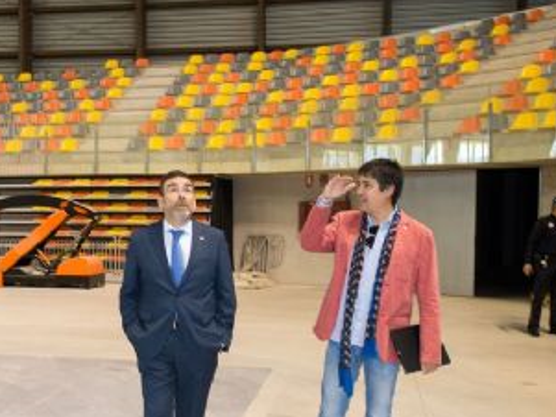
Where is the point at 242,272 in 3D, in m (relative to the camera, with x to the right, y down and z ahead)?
(-0.65, 1.17, 14.75)

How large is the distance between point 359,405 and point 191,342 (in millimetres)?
2537

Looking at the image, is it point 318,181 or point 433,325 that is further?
point 318,181

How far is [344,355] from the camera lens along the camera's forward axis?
3.43m

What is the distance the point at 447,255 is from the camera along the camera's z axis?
13832 mm

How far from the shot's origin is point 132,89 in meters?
18.6

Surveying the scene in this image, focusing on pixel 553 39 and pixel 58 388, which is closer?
pixel 58 388

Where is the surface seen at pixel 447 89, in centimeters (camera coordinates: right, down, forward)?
(311, -220, 1574)

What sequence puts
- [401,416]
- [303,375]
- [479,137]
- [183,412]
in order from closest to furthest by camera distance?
[183,412] < [401,416] < [303,375] < [479,137]

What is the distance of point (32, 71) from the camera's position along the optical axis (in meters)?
20.7

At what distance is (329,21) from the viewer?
20.4m

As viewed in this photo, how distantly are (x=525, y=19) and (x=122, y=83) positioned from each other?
885cm

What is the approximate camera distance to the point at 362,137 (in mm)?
13638

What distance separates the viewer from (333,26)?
20423mm

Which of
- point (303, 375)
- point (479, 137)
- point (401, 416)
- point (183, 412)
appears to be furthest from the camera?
point (479, 137)

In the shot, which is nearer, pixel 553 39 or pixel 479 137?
pixel 479 137

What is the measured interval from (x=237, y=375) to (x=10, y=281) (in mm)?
8142

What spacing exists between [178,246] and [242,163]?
11.4m

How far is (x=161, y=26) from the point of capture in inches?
815

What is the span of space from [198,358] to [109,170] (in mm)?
12608

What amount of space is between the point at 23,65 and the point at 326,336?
60.9ft

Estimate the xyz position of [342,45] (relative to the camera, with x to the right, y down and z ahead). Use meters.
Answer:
(1.41, -3.68, 18.85)

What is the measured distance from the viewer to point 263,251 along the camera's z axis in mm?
15419
